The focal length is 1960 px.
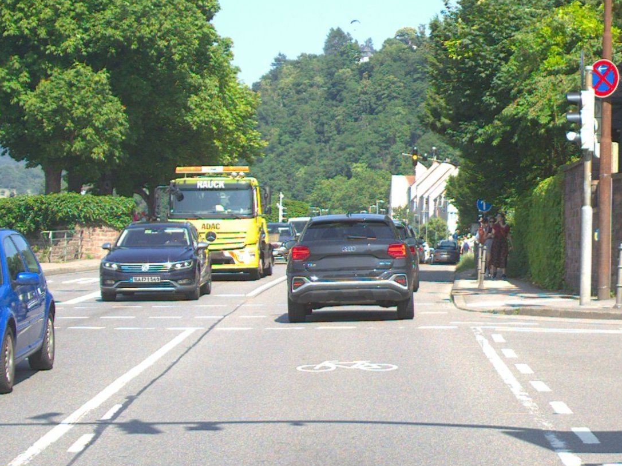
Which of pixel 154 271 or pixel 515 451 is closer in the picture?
pixel 515 451

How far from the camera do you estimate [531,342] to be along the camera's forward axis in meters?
21.5

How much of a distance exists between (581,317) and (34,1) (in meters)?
56.2

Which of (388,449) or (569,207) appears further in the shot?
(569,207)

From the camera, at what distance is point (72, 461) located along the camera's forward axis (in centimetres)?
1192

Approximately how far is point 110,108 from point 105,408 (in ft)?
213

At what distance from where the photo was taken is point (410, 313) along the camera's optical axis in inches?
1081

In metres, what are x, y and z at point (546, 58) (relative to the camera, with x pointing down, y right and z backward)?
(-4.08, 5.53, -45.99)

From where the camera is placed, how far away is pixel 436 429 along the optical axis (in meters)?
13.7

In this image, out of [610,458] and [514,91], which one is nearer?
[610,458]

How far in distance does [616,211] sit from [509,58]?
1472 centimetres

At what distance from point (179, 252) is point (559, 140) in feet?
44.7

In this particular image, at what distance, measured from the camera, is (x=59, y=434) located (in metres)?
13.5

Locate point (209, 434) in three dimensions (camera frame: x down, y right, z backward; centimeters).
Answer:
(138, -70, -1354)

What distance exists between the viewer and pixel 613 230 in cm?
3096

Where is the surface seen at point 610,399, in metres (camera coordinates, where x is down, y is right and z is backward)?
(1.32, 2.39, -15.56)

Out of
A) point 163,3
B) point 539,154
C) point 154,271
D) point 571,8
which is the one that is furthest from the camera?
point 163,3

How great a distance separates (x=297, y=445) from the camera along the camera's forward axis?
12677 mm

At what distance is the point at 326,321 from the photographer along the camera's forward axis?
25633 mm

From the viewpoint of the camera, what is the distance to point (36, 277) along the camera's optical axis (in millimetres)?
18000

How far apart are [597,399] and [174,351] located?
6.51 m

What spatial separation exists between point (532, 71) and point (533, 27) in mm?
1144

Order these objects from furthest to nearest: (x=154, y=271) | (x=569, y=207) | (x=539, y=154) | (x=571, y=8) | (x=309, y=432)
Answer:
(x=539, y=154)
(x=571, y=8)
(x=569, y=207)
(x=154, y=271)
(x=309, y=432)
